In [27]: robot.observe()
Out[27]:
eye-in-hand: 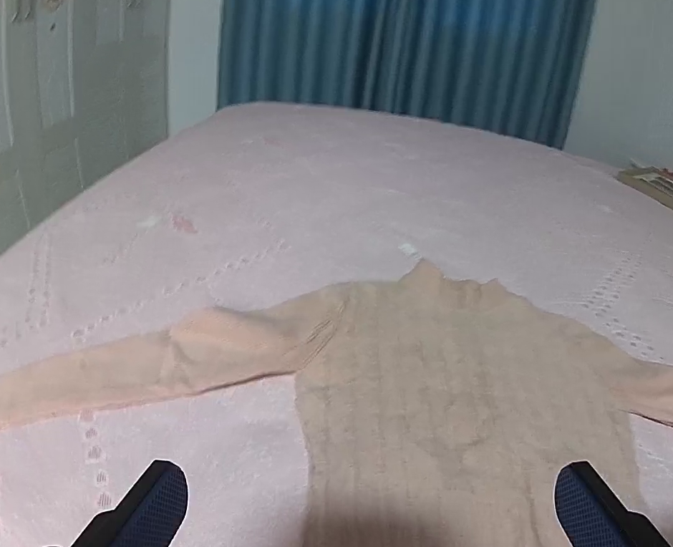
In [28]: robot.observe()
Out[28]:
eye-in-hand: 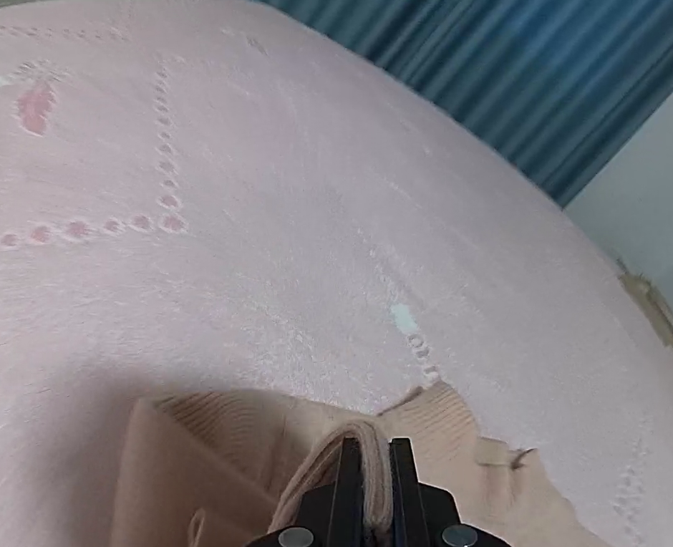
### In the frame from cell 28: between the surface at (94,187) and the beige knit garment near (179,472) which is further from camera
the surface at (94,187)

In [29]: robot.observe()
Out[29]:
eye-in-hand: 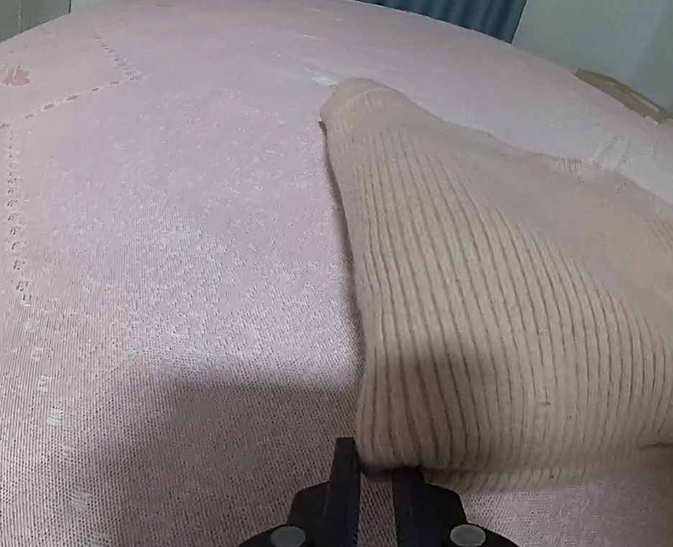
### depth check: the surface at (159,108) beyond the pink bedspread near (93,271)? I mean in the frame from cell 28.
yes

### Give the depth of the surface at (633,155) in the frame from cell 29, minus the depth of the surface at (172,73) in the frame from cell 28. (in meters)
0.119 m

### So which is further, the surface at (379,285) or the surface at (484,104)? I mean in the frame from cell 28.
the surface at (484,104)

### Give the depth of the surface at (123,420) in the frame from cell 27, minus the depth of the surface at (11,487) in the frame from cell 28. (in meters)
0.261 m

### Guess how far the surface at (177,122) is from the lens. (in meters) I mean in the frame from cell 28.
roughly 0.389 m

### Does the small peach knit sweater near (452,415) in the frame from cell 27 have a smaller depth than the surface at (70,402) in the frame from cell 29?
no

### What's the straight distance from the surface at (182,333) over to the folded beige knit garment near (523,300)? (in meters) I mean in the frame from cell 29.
roughly 0.124 m

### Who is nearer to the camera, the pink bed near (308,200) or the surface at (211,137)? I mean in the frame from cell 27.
the pink bed near (308,200)

